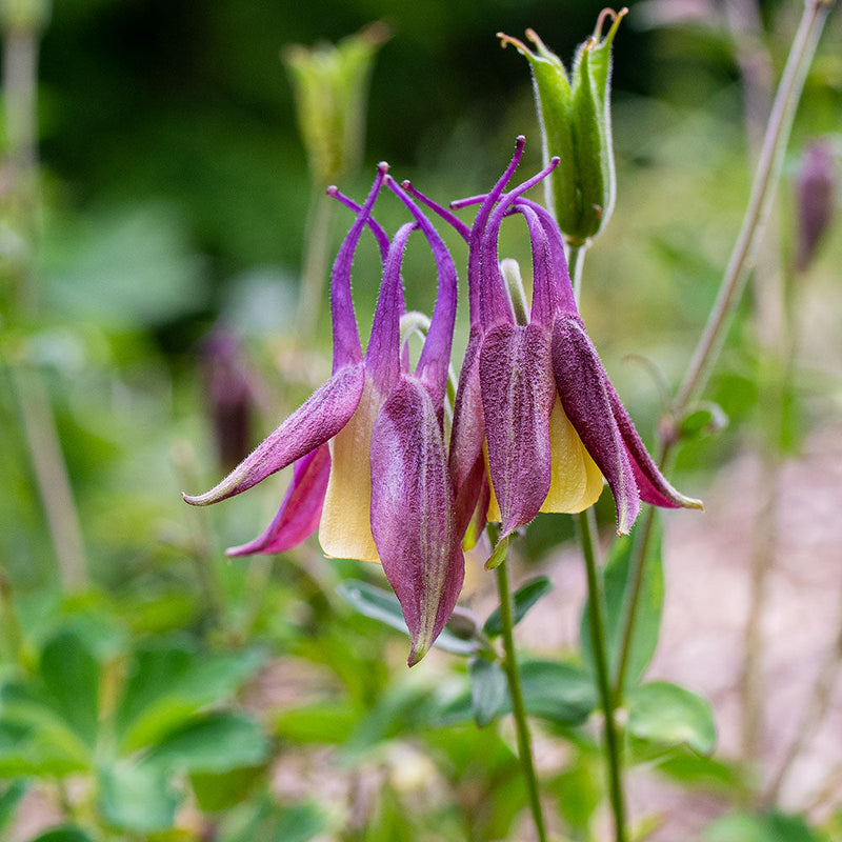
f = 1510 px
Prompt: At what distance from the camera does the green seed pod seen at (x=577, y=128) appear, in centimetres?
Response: 13.9 centimetres

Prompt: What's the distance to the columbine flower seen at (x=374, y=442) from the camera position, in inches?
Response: 5.0 inches

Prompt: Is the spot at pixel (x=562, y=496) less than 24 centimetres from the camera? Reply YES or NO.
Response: YES

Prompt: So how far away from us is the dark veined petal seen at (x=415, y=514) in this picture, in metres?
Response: 0.124 metres

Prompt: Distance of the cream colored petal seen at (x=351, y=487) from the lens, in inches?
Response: 5.2 inches

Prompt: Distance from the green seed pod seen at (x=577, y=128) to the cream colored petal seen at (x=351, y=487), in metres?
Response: 0.040 metres

